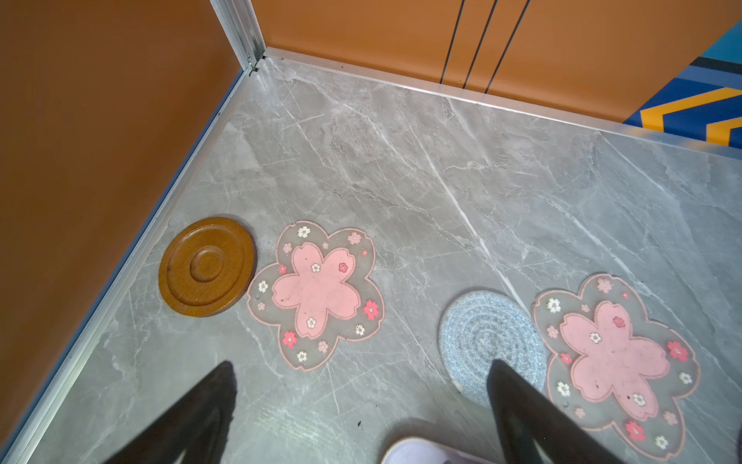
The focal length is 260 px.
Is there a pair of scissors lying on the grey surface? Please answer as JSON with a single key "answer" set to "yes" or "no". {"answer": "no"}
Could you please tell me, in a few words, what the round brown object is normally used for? Resting a drink on
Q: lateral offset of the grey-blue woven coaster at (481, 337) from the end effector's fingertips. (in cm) Right: 12.6 centimetres.
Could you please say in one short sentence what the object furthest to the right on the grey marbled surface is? It is a flower-shaped mat with a pink blossom design.
